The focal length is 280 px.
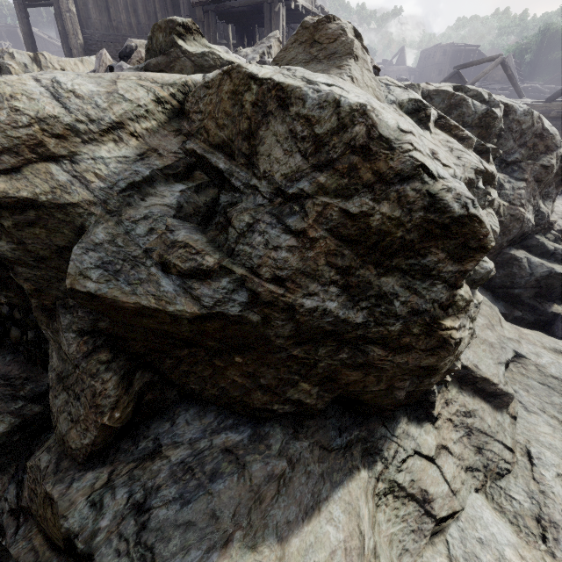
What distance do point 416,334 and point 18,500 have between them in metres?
5.04

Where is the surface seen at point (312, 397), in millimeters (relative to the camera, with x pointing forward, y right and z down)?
(3191, 354, 1321)

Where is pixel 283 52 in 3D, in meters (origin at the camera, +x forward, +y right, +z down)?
(3.55, 0.03, -2.89)

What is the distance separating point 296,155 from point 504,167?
23.9 ft

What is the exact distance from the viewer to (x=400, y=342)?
111 inches

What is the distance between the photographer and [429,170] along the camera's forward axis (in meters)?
2.24

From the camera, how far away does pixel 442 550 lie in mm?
3650

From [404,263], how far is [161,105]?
2.77 metres

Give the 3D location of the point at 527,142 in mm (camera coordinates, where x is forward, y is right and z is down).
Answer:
(7008, 6143, -3449)

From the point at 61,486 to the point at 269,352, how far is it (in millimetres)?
2337

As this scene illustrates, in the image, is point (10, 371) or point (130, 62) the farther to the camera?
point (130, 62)

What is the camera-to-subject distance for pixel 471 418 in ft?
15.5

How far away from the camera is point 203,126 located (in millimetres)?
2652

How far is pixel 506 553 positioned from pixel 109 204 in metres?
6.06

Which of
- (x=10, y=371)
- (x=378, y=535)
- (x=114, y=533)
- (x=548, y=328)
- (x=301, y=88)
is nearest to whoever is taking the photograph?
(x=301, y=88)

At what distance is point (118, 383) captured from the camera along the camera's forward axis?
9.59 feet

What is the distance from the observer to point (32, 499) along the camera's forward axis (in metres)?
3.22

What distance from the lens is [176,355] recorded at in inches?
119

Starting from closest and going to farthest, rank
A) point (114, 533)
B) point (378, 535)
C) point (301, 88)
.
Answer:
point (301, 88) < point (114, 533) < point (378, 535)

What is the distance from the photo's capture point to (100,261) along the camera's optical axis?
2.27m

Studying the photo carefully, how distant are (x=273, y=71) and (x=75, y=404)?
3.80 m

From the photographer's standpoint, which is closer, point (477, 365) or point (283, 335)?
point (283, 335)

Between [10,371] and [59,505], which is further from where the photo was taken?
[10,371]
